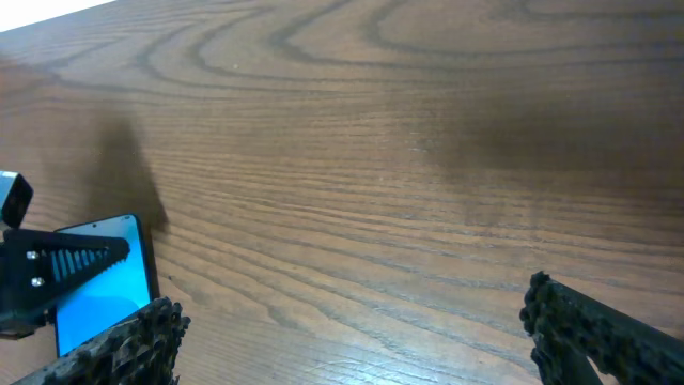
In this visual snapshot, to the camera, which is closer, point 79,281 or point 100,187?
point 79,281

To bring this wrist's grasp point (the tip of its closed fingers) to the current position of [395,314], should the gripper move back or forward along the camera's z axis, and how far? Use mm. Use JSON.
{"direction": "forward", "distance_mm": 138}

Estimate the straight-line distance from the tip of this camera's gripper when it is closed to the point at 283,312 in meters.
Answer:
0.186

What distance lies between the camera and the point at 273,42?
1.088 ft

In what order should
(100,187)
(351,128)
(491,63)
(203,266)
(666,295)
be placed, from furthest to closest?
(100,187)
(203,266)
(351,128)
(491,63)
(666,295)

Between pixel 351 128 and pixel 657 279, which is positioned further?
pixel 351 128

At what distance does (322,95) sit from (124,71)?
11.29 inches

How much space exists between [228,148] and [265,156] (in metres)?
0.046

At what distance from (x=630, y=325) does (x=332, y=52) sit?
0.925 ft

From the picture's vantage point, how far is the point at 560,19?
0.757 feet

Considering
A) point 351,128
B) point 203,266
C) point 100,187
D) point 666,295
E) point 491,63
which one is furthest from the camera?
point 100,187

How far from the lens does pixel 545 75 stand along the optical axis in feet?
0.744

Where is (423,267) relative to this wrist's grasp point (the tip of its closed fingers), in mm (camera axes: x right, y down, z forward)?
(57, 17, 137)

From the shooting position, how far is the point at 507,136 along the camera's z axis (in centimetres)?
22.8

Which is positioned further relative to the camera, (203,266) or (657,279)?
(203,266)

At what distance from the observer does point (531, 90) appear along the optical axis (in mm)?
228

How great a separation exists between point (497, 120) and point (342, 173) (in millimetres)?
116

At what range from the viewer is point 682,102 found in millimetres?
195

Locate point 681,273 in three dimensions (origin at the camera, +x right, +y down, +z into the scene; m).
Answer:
(0.179, 0.043, 0.180)

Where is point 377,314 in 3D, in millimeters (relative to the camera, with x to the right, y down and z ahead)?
(27, 85, 237)

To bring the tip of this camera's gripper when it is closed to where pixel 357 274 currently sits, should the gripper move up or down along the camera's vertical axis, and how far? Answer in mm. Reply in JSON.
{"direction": "down", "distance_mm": 25}

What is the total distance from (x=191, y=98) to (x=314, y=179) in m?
0.178

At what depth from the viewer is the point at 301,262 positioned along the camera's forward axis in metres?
0.269

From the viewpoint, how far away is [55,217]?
1.359 ft

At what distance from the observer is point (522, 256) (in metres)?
0.210

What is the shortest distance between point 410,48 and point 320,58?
0.081m

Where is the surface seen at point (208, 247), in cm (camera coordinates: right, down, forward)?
(-11.6, 5.1, 30.9)
